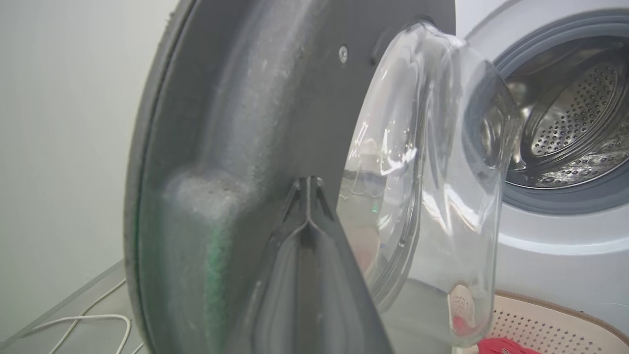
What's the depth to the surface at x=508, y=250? About 19.5 inches.
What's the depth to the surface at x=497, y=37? About 14.9 inches.
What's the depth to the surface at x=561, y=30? About 13.4 inches.
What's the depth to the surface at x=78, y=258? About 31.3 inches.
